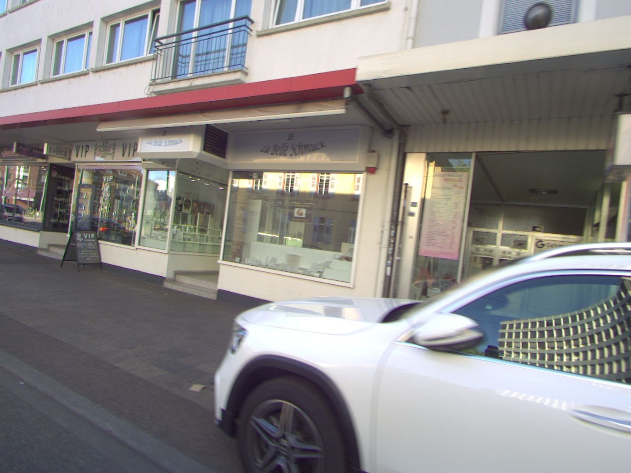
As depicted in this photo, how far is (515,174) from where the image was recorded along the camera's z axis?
22.2ft

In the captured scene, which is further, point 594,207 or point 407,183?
point 594,207

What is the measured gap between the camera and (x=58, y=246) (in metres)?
12.3

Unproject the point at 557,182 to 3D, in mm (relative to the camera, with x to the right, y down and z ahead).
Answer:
(4216, -903, 6961)

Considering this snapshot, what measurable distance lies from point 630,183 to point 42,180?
1446cm

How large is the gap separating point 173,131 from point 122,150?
3262mm

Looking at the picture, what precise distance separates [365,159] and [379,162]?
0.24m

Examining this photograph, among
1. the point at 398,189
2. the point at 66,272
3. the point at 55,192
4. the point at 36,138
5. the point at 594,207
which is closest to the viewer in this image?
the point at 398,189

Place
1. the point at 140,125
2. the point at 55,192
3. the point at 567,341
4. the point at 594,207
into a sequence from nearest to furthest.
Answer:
the point at 567,341 → the point at 140,125 → the point at 594,207 → the point at 55,192

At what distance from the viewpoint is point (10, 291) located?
6727mm

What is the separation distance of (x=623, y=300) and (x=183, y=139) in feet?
23.2

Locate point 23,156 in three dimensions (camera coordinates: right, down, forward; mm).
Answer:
(-8745, -2300, 11451)

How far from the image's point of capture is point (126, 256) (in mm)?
9648

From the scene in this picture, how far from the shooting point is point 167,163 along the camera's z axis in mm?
8036

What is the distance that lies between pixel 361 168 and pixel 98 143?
7777 millimetres

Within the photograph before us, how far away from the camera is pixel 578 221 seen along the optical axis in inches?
347

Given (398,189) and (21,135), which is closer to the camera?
(398,189)

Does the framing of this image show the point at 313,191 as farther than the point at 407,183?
Yes

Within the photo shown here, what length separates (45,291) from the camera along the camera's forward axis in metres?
7.00

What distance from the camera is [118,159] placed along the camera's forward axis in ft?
32.4

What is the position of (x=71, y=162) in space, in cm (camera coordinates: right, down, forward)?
(-707, -207, 1111)

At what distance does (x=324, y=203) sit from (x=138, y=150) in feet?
16.5

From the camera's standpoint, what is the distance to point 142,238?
31.1 feet
